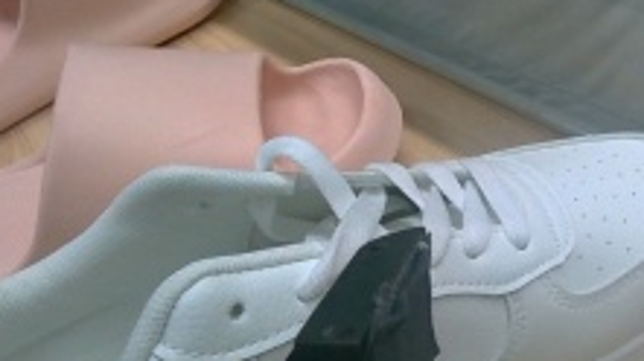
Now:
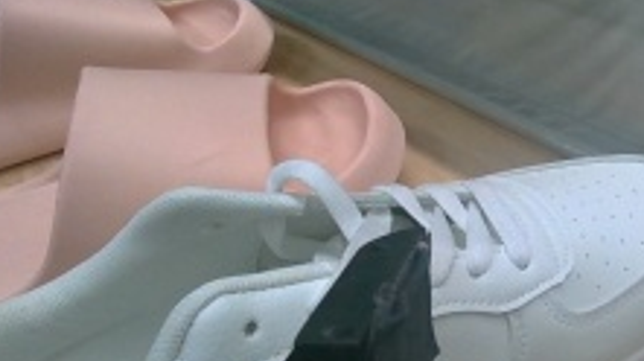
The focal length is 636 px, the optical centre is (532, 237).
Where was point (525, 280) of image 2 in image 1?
[524, 261]
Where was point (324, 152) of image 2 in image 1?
[319, 131]
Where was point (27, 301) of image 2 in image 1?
[11, 284]
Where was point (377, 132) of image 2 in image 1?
[373, 111]
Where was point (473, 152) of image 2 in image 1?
[472, 132]
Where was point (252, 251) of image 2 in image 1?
[241, 232]
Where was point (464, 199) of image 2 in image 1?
[461, 178]
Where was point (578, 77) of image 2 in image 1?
[579, 55]
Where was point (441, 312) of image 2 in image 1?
[437, 294]
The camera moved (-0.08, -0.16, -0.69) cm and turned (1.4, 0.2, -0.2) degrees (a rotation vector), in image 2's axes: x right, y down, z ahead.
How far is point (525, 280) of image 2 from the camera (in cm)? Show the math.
In image 1: (524, 261)
Lens distortion: small
Without the rotation = (524, 261) rotated by (-1.4, -0.2, 0.2) degrees = (522, 277)
Parallax in x = 522 - 525 = -3 px, too small to triangulate
Estimated depth ≈ 19.2 cm
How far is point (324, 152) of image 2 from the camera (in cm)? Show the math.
In image 1: (319, 131)
Lens distortion: small
Without the rotation = (319, 131) rotated by (-1.4, -0.2, 0.2) degrees = (318, 146)
Parallax in x = 318 - 324 = -6 px, too small to triangulate
Estimated depth ≈ 31.1 cm
